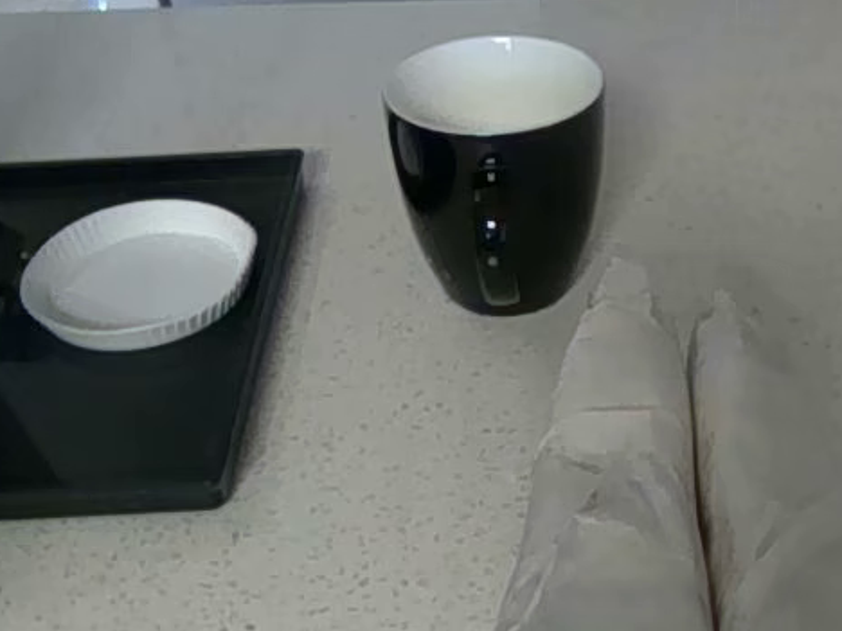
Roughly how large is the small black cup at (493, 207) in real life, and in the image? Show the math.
True size: about 12.2 cm
Edges: (493, 36), (493, 313)
Size in the image = 313 - 36 = 277 px
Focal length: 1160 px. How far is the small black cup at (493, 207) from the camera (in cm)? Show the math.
Depth = focal length * true size / size in the image = 1160 * 12.2 / 277 = 51.1 cm
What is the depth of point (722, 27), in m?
0.726
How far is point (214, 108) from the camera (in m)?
0.653
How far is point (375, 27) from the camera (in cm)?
73.6
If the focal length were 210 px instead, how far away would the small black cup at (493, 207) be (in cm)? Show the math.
Depth = focal length * true size / size in the image = 210 * 12.2 / 277 = 9.2 cm
